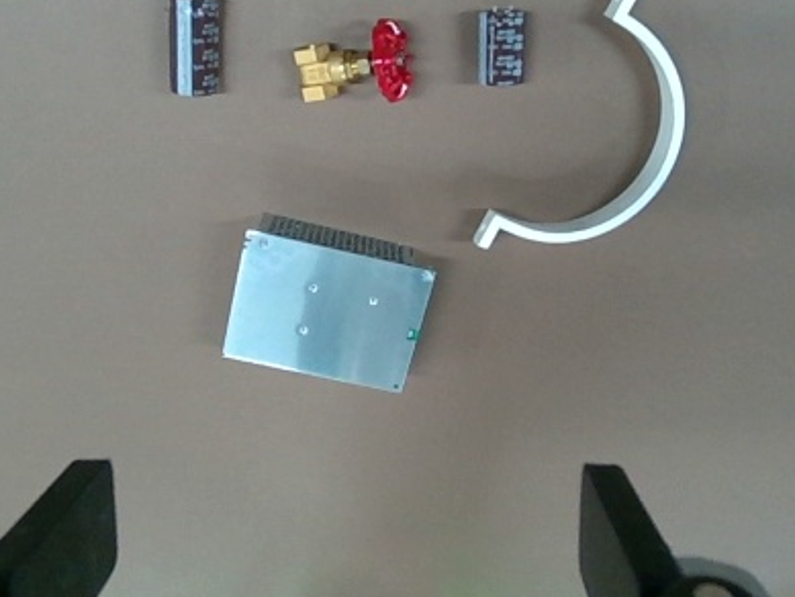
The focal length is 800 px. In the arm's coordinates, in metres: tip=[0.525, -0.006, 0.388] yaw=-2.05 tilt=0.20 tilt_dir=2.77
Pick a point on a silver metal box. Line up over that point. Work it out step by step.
Silver metal box: at (330, 301)
Spot straight below the gripper: (368, 133)
Error right in the image ≈ -0.029 m
Error up in the image ≈ -0.109 m
Image right, in the arm's axes = (cos(yaw), sin(yaw)) = (cos(-2.05), sin(-2.05)) = (-0.461, -0.887)
Image up, in the arm's axes = (-sin(yaw), cos(yaw)) = (0.887, -0.461)
Move = error right × image right + error up × image up = -0.029 × (-0.461, -0.887) + (-0.109) × (0.887, -0.461) = (-0.083, 0.076) m
New position = tip + move = (0.525, -0.006) + (-0.083, 0.076) = (0.442, 0.070) m
Length of the move = √((-0.083)² + 0.076²) = 0.113 m
Already lined up (within 0.02 m)? 0.113 ≥ 0.02, so no
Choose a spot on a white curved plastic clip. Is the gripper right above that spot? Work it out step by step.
White curved plastic clip: at (661, 162)
Spot straight below the gripper: (368, 133)
Error right in the image ≈ 0.196 m
Error up in the image ≈ -0.019 m
Image right, in the arm's axes = (cos(yaw), sin(yaw)) = (cos(-2.05), sin(-2.05)) = (-0.461, -0.887)
Image up, in the arm's axes = (-sin(yaw), cos(yaw)) = (0.887, -0.461)
Move = error right × image right + error up × image up = 0.196 × (-0.461, -0.887) + (-0.019) × (0.887, -0.461) = (-0.107, -0.165) m
New position = tip + move = (0.525, -0.006) + (-0.107, -0.165) = (0.418, -0.171) m
Length of the move = √((-0.107)² + (-0.165)²) = 0.197 m
Lined up (within 0.02 m)? 0.197 ≥ 0.02, so no
